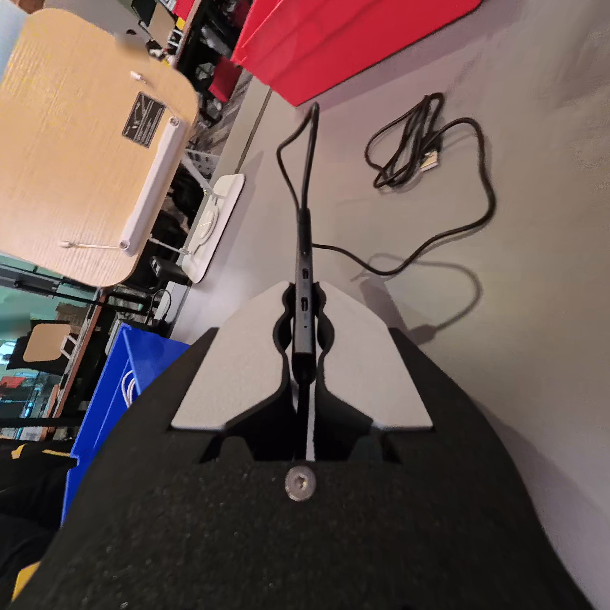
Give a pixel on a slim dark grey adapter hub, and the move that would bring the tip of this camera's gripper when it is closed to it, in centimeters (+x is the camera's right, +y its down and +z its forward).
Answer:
(304,297), offset (0.1, 0.7, -3.0)

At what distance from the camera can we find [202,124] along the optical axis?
13.676 feet

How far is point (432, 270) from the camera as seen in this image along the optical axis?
172 millimetres

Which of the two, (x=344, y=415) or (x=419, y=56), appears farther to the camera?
(x=419, y=56)

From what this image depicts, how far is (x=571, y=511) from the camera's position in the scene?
0.339ft

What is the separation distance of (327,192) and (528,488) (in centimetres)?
27.6

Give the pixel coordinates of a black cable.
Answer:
[462,227]

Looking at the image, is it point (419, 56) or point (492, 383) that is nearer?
point (492, 383)

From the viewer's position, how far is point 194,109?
1.272 feet

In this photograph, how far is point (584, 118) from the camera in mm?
137

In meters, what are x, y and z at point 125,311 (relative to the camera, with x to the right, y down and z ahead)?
(-1.250, 0.043, 1.783)

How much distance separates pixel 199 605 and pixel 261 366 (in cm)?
4.9

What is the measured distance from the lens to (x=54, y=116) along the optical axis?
359 mm

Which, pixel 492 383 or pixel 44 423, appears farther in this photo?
pixel 44 423

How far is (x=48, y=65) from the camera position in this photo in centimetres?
35.2

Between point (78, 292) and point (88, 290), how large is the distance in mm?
79

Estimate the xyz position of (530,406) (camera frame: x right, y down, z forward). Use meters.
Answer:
(0.106, 0.048, 0.120)

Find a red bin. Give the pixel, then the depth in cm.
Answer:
(330, 46), 27.6 cm

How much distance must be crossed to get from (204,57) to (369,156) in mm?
4909

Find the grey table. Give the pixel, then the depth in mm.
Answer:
(495,297), 143 mm

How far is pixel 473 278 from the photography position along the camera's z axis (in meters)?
0.153

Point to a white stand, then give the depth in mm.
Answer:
[229,196], 496 mm
